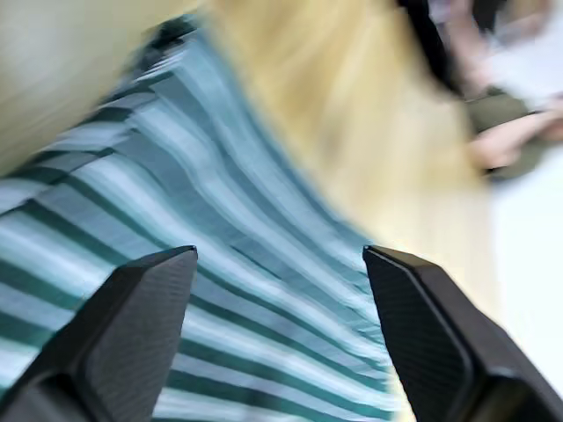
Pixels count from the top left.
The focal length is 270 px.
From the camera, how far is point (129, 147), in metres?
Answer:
0.130 m
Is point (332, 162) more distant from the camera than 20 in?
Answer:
Nope
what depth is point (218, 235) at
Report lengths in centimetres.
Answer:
16.5 cm
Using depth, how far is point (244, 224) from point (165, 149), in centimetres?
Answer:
6.5 cm
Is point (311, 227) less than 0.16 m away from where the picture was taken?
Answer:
Nope
